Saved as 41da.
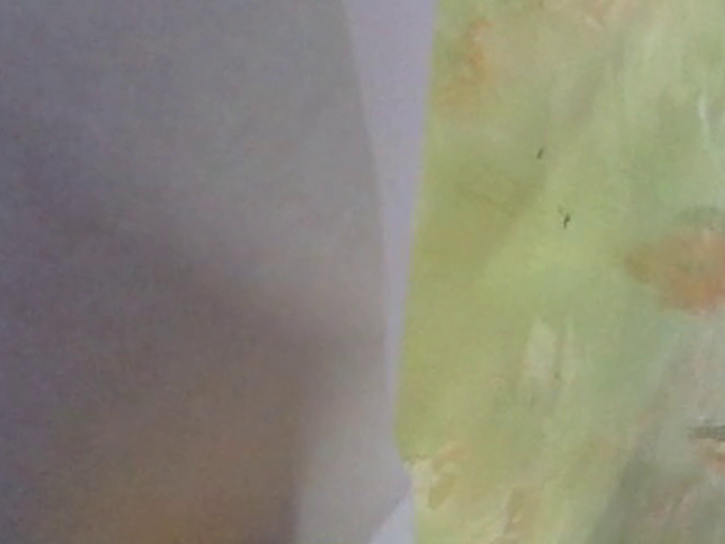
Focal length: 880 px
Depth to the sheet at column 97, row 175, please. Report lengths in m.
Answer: 0.068
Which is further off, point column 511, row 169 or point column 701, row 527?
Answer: point column 701, row 527
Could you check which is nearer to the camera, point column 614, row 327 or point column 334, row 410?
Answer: point column 334, row 410
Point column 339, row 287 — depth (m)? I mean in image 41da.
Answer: 0.093
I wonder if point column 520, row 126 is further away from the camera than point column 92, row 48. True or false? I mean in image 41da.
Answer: True.
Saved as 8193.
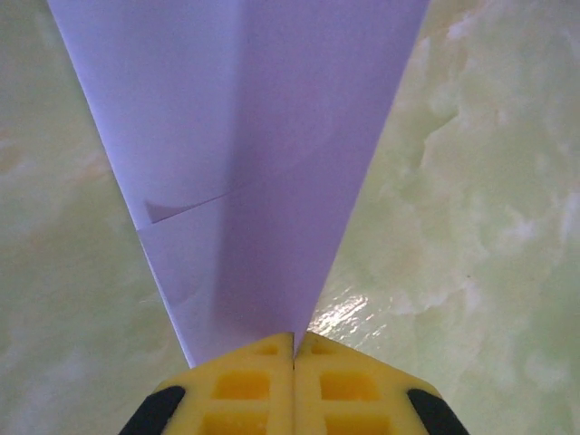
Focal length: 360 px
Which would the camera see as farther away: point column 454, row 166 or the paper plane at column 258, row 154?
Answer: point column 454, row 166
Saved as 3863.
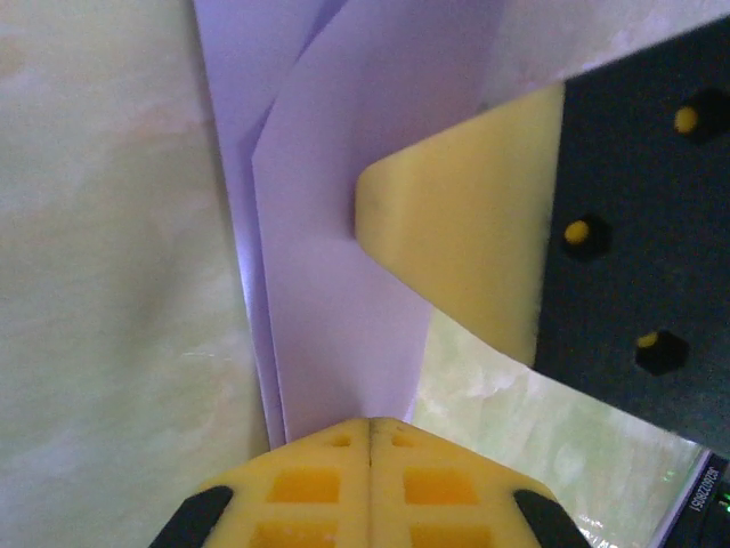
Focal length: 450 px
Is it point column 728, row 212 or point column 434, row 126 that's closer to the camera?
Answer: point column 728, row 212
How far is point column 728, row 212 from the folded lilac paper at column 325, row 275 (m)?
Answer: 0.059
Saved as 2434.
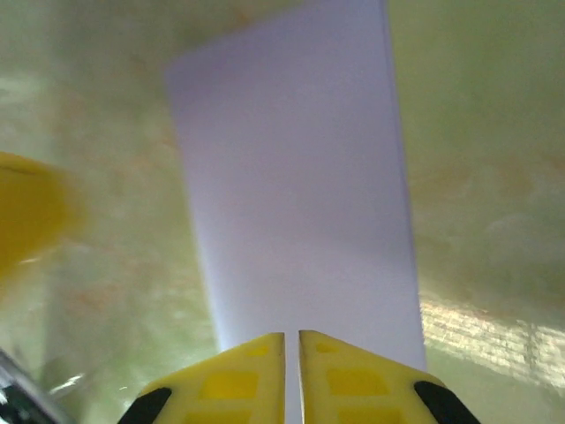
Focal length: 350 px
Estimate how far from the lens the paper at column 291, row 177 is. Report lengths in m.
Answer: 0.131
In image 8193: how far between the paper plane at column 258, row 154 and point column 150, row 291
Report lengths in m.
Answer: 0.046
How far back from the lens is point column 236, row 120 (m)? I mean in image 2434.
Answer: 0.140
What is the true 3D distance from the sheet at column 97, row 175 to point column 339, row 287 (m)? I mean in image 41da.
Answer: 0.032
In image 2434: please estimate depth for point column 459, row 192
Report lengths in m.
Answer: 0.099
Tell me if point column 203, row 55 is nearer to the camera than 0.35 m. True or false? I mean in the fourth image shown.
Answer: True.
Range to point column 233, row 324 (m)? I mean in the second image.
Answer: 0.093
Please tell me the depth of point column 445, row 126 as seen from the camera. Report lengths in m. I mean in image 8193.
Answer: 0.125
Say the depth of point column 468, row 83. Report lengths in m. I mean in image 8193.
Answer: 0.130
